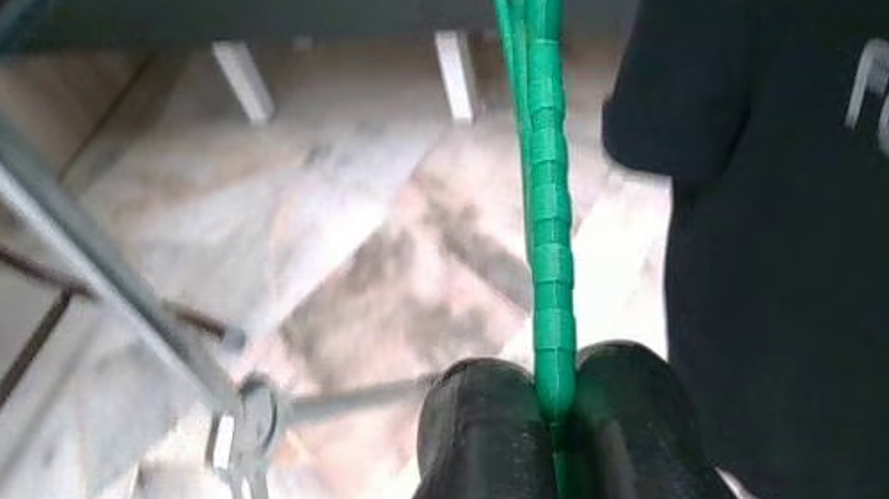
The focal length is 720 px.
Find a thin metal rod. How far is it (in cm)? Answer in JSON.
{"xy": [0, 160], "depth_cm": 36.1}
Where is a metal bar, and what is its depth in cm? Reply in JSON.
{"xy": [23, 359], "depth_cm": 88.0}
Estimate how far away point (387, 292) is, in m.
1.019
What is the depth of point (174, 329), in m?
0.482
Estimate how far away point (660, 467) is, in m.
0.068
